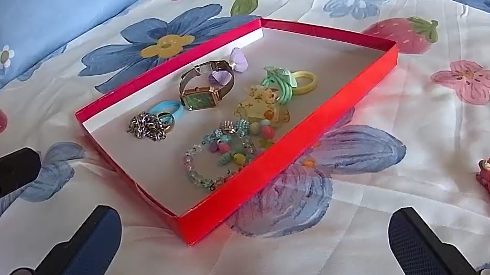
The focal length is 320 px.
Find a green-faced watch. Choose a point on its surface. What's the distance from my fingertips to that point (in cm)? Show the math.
Where the fingertips would meet: pixel (254, 203), depth ≈ 12.9 cm
Green-faced watch: pixel (197, 98), depth ≈ 31.4 cm
Forward = object depth − fingertip depth = 31.4 − 12.9 = 18.5 cm
Right of the fingertips ≈ -5.5 cm
Down from the fingertips ≈ -5.3 cm
Distance = √(forward² + right² + down²) = √(18.5² + (-5.5)² + (-5.3)²) = 20.0 cm
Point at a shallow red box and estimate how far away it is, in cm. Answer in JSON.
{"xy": [355, 62], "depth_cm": 34.8}
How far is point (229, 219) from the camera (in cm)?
19.6
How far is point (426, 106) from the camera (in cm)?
26.1
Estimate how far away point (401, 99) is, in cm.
27.6
